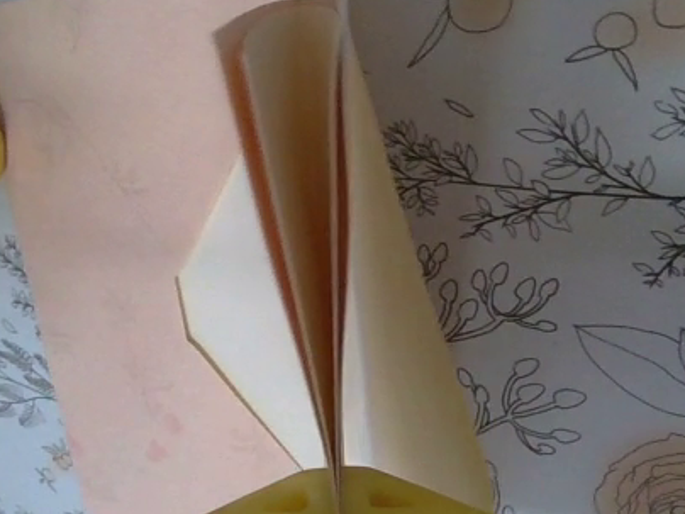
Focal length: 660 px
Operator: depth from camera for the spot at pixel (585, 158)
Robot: 11.2 centimeters
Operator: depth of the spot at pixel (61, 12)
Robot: 15.7 centimeters
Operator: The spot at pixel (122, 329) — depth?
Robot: 18.5 centimeters
